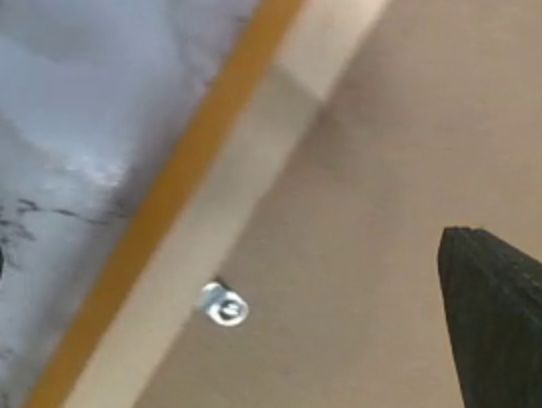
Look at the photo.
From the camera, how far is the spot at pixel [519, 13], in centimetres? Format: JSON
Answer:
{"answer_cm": 16.8}
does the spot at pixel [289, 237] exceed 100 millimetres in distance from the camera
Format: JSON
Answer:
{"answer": true}
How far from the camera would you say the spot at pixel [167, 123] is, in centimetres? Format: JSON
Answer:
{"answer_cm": 16.6}
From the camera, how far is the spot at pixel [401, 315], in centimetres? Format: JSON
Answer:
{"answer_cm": 19.9}
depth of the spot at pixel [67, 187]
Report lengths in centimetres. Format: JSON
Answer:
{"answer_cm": 16.6}
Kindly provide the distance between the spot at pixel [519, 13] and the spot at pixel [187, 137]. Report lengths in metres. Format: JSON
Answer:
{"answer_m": 0.076}
